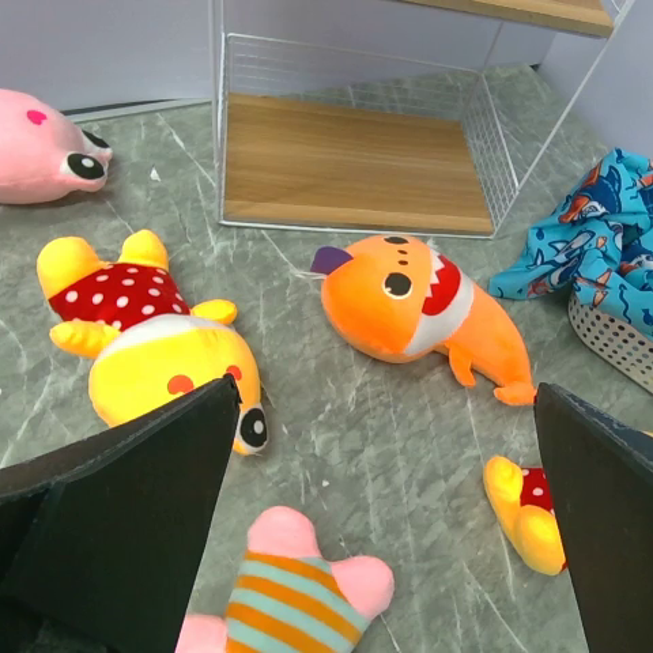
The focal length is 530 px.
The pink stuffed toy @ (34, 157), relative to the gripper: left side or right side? left
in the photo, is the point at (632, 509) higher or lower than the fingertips lower
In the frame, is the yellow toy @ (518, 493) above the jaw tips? no
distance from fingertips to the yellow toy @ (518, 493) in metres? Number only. 0.305
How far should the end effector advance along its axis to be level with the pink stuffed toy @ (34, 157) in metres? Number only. 0.295
